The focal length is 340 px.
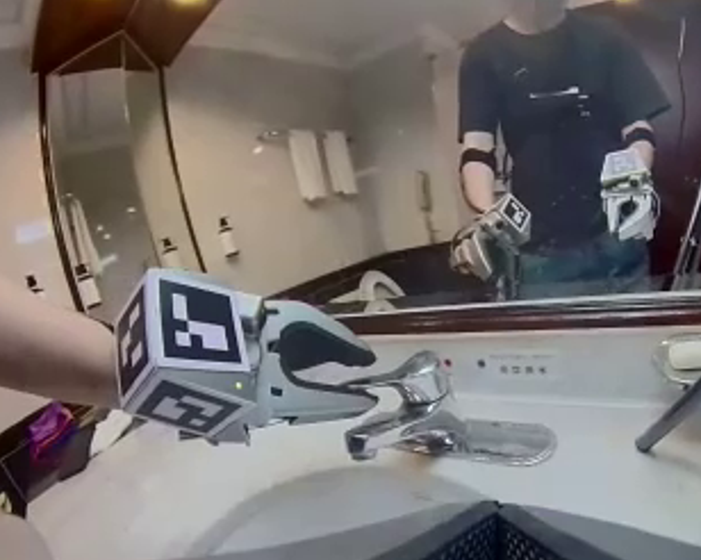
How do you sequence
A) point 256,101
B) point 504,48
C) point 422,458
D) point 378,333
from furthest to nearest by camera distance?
point 256,101, point 504,48, point 378,333, point 422,458

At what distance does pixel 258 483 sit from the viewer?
435mm

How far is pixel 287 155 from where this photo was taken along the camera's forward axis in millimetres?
1868

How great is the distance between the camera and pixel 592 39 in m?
0.64

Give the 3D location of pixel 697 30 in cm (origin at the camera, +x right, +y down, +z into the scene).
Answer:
(119.1, -109.0, 75.4)

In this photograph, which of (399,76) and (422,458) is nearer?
(422,458)

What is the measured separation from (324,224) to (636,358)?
5.940 feet

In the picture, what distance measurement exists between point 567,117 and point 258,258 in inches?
55.95

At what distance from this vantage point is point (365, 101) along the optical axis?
2.14m

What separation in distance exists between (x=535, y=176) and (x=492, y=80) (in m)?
0.30

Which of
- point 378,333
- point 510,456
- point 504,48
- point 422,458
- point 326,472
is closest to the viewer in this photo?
point 510,456

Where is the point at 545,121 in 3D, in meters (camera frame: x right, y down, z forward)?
(0.464, -0.434, 0.768)

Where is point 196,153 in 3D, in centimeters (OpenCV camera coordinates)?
(-69.7, -54.8, 159.1)

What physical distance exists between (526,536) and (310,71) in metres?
2.33

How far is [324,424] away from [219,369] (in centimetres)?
35.7

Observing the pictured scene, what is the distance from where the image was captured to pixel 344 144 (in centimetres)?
203.7

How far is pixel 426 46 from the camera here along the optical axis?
183.2 centimetres

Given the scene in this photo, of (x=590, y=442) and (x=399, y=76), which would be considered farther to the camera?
(x=399, y=76)

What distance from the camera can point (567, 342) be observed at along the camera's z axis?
12.73 inches

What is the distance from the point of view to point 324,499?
0.36m

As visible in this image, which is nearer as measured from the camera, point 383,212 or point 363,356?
point 363,356

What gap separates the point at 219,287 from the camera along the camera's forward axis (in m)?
0.25

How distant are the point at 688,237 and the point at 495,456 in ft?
1.30
